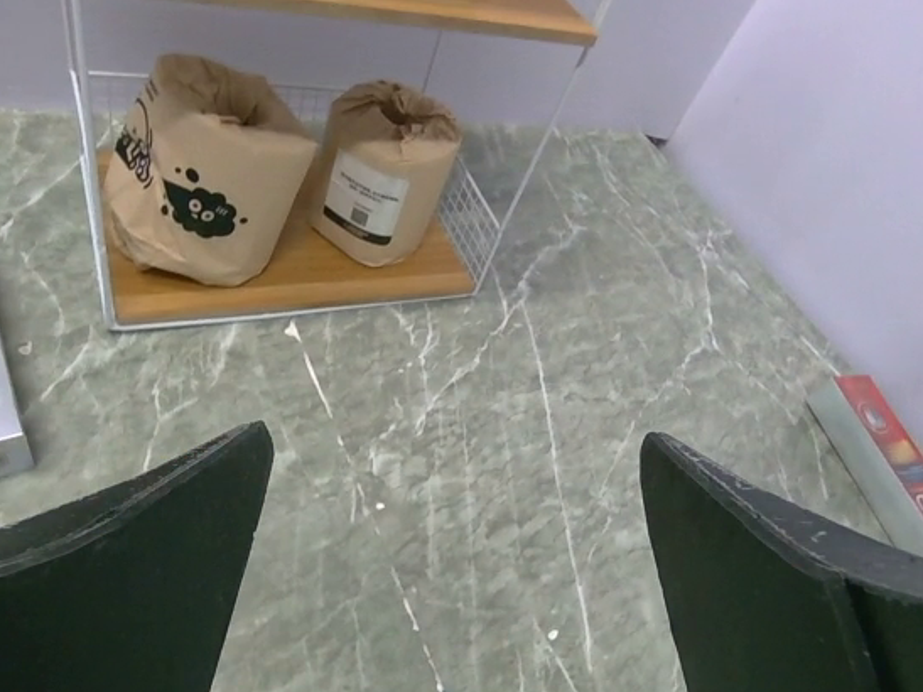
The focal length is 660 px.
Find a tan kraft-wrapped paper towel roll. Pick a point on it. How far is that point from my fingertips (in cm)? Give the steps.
Where the fingertips would meet: pixel (452, 444), depth ≈ 14.9 cm
Tan kraft-wrapped paper towel roll: pixel (377, 179), depth ≈ 50.5 cm
Forward = object depth - fingertip depth = 50.5 - 14.9 = 35.6 cm
Right of the fingertips ≈ -7.2 cm
Down from the fingertips ≈ -16.0 cm
Total distance = √(forward² + right² + down²) = √(35.6² + (-7.2)² + (-16.0)²) = 39.7 cm
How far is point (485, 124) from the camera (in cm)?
81.9
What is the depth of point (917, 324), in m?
0.735
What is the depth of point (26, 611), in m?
0.071
